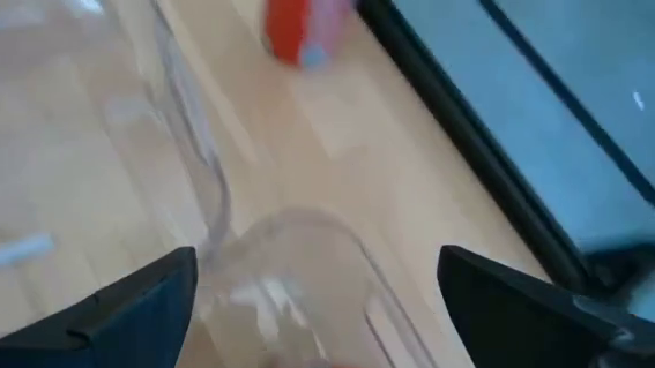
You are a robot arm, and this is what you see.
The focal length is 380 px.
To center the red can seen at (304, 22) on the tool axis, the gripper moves 0.3 cm to the right and 8.5 cm up.
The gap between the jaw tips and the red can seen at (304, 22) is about 21.0 cm.
